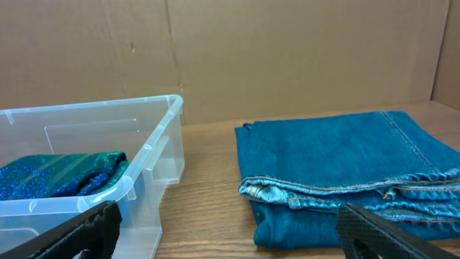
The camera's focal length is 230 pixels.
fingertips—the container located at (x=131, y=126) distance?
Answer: 15.9 inches.
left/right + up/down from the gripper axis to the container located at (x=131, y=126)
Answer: 7.4 inches left, then 4.4 inches down.
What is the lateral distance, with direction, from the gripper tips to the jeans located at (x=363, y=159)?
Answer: 7.6 inches right.
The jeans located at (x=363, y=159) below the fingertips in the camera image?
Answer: No.
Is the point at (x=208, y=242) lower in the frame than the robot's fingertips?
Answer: Yes.
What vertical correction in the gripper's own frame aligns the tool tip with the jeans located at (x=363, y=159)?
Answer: 4.2 inches down.
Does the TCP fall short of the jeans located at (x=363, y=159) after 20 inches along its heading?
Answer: No.
